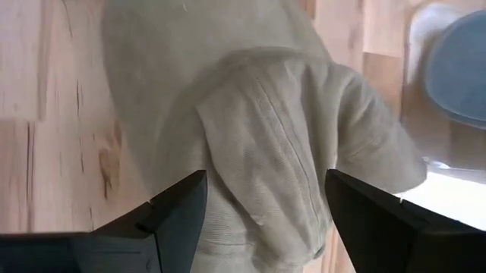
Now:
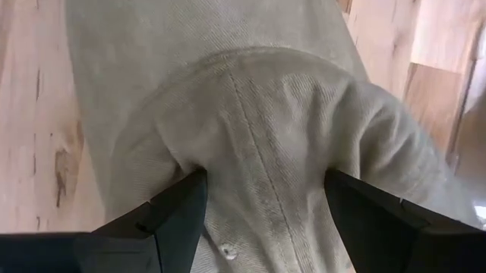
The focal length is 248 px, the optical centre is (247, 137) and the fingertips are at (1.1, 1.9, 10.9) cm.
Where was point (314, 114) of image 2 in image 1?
[310, 87]
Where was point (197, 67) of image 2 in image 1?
[221, 64]
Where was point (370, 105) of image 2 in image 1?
[345, 78]
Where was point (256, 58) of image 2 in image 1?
[262, 57]
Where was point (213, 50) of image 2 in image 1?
[229, 51]
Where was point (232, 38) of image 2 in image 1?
[242, 42]
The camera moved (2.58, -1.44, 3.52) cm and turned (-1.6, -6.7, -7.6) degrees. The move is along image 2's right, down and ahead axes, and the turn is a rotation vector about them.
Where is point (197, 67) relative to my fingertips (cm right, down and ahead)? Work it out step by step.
Same point in image 1: (221, 64)
Lens distortion: small
Corrected for the turn = (221, 64) rotated by (1.6, 6.7, 7.6) degrees = (260, 56)
Shift in x = 260 - 197 = 63 px
Pixels from centre = 260 - 247 = 13 px
Depth = (focal length * move right - pixels from centre * move ahead) / shift = (248 * 2.58 - 13 * 3.52) / 63 = (639.84 - 45.76) / 63 = 594.08 / 63 = 9.4 cm
Right of the camera = (x - centre x) * depth / focal length = (197 - 247) * 9.4 / 248 = -1.9 cm
Down from the camera = (y - centre y) * depth / focal length = (67 - 137) * 9.4 / 248 = -2.7 cm
From the fingertips = (right, down, depth) - fingertips = (-1.9, -2.7, 9.4) - (1.1, 1.9, 10.9) = (-3.0, -4.6, -1.5) cm
Between the fingers? no
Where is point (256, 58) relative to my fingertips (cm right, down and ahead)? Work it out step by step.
Same point in image 1: (262, 57)
Lens distortion: small
Corrected for the turn = (262, 57) rotated by (1.6, 6.7, 7.6) degrees = (303, 53)
Shift in x = 303 - 256 = 47 px
Pixels from centre = 303 - 247 = 56 px
Depth = (focal length * move right - pixels from centre * move ahead) / shift = (248 * 2.58 - 56 * 3.52) / 47 = (639.84 - 197.12) / 47 = 442.72 / 47 = 9.4 cm
Right of the camera = (x - centre x) * depth / focal length = (256 - 247) * 9.4 / 248 = 0.3 cm
Down from the camera = (y - centre y) * depth / focal length = (58 - 137) * 9.4 / 248 = -3.0 cm
From the fingertips = (right, down, depth) - fingertips = (0.3, -3.0, 9.4) - (1.1, 1.9, 10.9) = (-0.8, -4.9, -1.5) cm
Between the fingers? no
